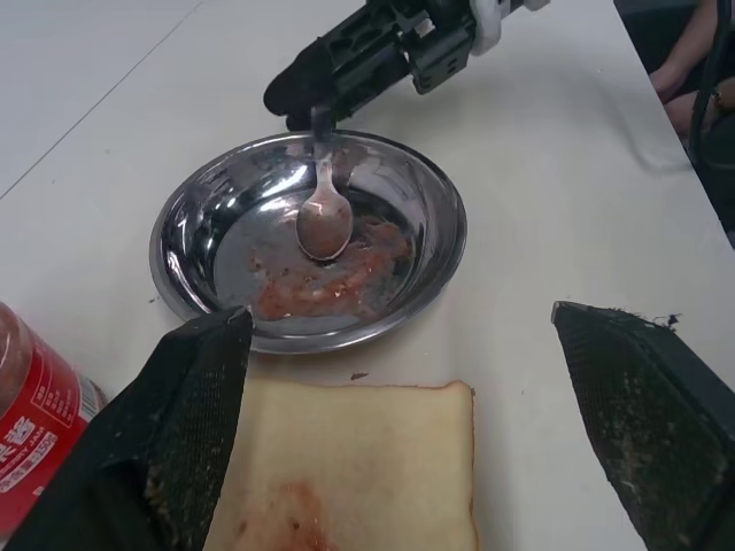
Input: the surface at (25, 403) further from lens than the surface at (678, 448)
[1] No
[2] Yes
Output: [2]
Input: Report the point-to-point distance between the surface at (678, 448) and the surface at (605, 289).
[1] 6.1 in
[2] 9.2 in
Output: [1]
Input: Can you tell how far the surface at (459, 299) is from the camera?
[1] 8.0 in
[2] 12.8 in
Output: [1]
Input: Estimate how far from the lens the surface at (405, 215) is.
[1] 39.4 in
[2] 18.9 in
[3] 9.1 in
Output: [3]
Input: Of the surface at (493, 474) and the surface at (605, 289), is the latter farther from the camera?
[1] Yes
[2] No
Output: [1]
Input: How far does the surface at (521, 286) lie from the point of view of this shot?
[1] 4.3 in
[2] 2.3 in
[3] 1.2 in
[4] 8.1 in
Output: [4]
